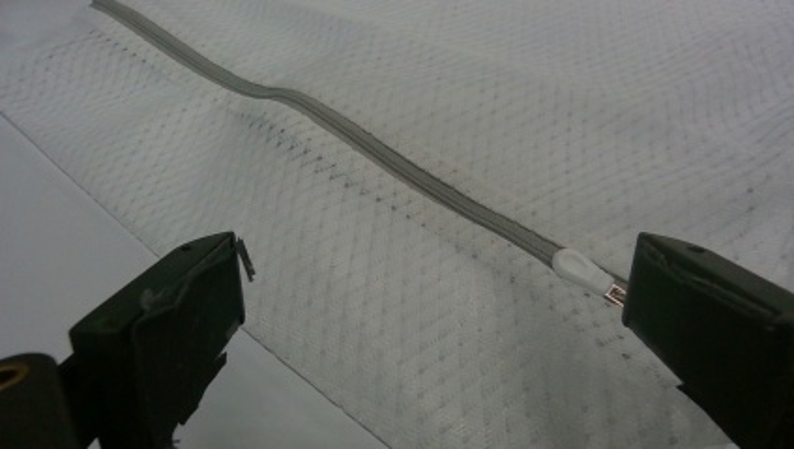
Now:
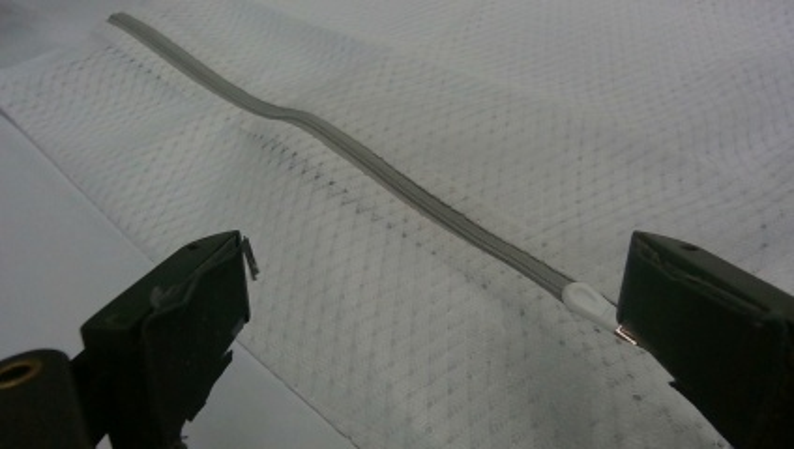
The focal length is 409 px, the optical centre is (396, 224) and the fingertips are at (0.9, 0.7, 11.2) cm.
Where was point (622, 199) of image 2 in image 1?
[611, 168]
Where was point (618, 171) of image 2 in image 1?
[607, 140]
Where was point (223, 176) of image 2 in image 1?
[211, 156]
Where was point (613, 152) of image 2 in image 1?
[601, 122]
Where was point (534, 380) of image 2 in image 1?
[525, 345]
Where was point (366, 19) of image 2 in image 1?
out of view
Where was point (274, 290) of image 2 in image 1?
[263, 265]
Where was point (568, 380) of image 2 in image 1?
[558, 343]
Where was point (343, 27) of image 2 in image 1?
[330, 7]
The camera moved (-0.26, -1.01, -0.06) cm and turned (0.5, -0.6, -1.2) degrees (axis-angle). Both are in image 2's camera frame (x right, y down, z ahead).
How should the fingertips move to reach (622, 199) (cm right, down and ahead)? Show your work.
Match in image 1: (611, 168)
Lens distortion: small
Corrected for the turn = (611, 168) rotated by (-0.5, 0.6, 1.2) degrees = (617, 176)
Shift in y = 176 - 199 = -23 px
Pixels from centre = 176 - 224 = -48 px
Depth = (focal length * move down - pixels from centre * move ahead) / shift = (409 * (-1.01) - (-48) * (-0.06)) / (-23) = (-413.09 - 2.88) / (-23) = -415.97 / (-23) = 18.1 cm
Right of the camera = (x - centre x) * depth / focal length = (622 - 396) * 18.1 / 409 = 10.0 cm
Down from the camera = (y - centre y) * depth / focal length = (199 - 224) * 18.1 / 409 = -1.1 cm
Offset = (right, down, depth) - fingertips = (10.0, -1.1, 18.1) - (0.9, 0.7, 11.2) = (9.1, -1.8, 6.9) cm
Would closing now pinch that exact spot? no
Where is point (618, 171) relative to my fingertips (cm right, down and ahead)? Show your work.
Match in image 1: (607, 140)
Lens distortion: small
Corrected for the turn = (607, 140) rotated by (-0.5, 0.6, 1.2) degrees = (614, 148)
Shift in y = 148 - 171 = -23 px
Pixels from centre = 148 - 224 = -76 px
Depth = (focal length * move down - pixels from centre * move ahead) / shift = (409 * (-1.01) - (-76) * (-0.06)) / (-23) = (-413.09 - 4.56) / (-23) = -417.65 / (-23) = 18.2 cm
Right of the camera = (x - centre x) * depth / focal length = (618 - 396) * 18.2 / 409 = 9.9 cm
Down from the camera = (y - centre y) * depth / focal length = (171 - 224) * 18.2 / 409 = -2.4 cm
Offset = (right, down, depth) - fingertips = (9.9, -2.4, 18.2) - (0.9, 0.7, 11.2) = (9.0, -3.1, 7.0) cm
Would closing now pinch that exact spot? no
